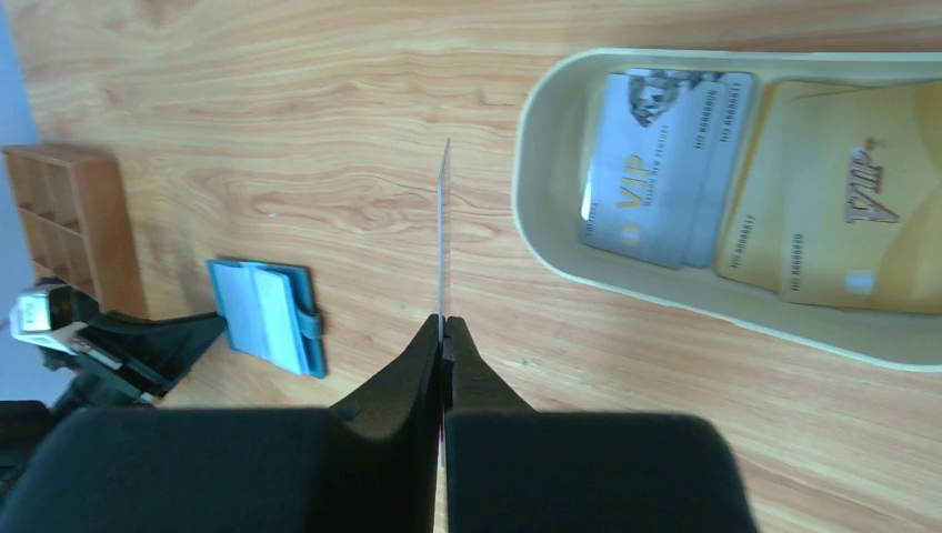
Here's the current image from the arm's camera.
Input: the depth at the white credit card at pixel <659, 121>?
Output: Around 21.9 centimetres.
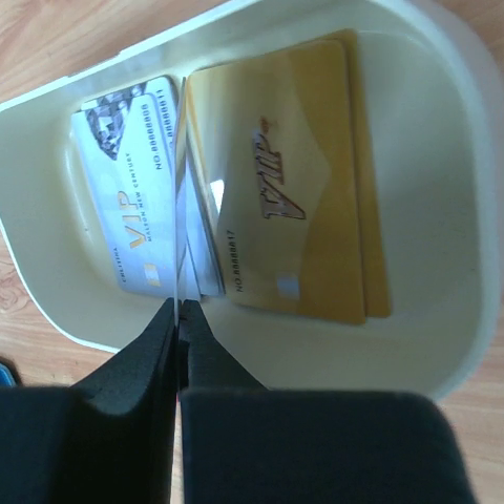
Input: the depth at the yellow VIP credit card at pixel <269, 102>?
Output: Around 13.8 centimetres.
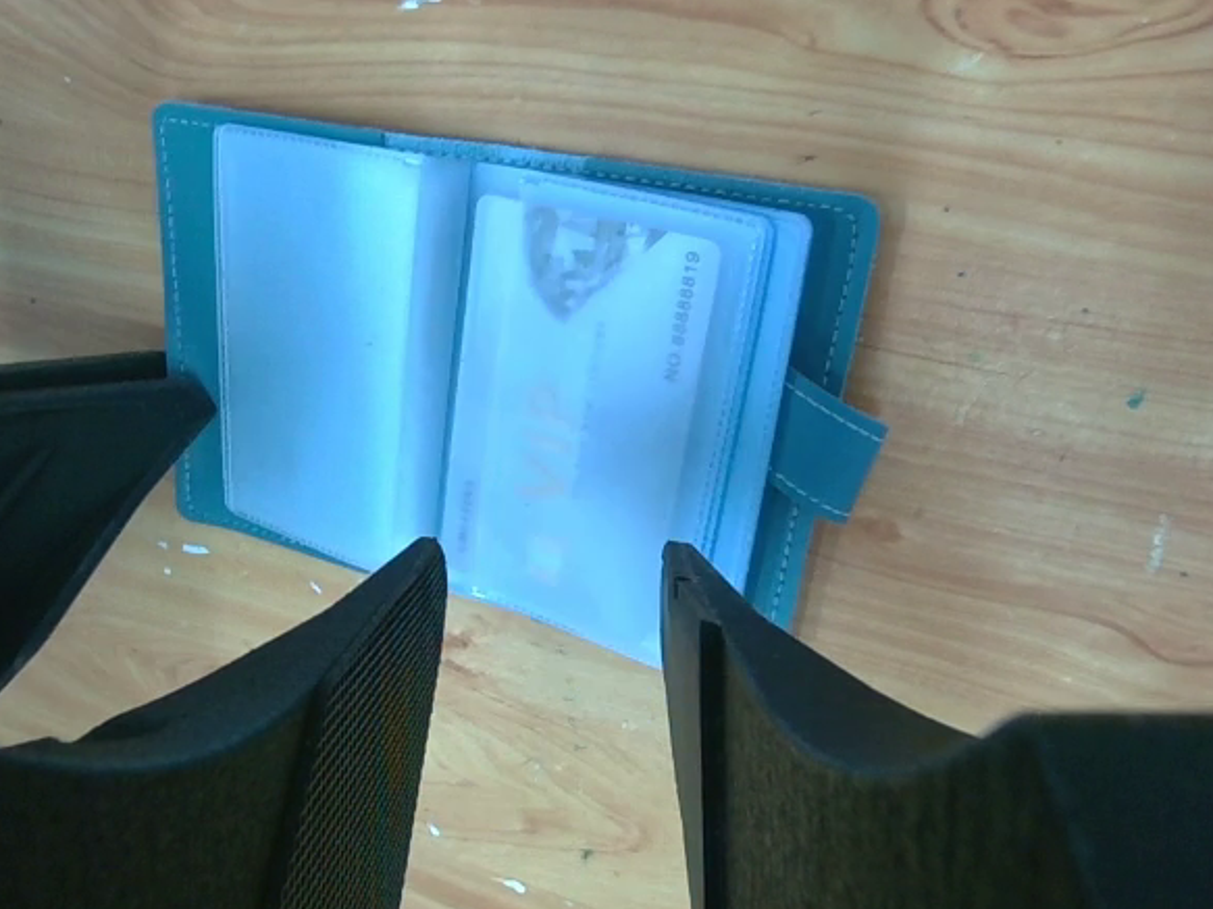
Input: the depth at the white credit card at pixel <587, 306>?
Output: Around 17.6 centimetres.
